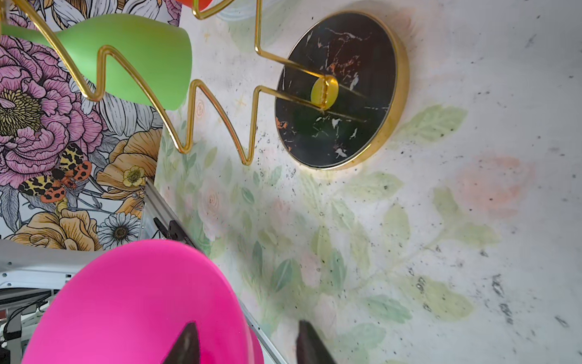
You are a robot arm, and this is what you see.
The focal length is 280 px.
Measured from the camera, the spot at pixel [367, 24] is 11 inches away.
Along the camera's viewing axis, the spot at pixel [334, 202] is 13 inches out.
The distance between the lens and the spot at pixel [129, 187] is 28 inches.
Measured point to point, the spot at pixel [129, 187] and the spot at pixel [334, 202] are 25 inches apart.
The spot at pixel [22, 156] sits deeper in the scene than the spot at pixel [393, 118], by 10 inches.
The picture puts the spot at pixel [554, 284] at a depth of 8 inches.
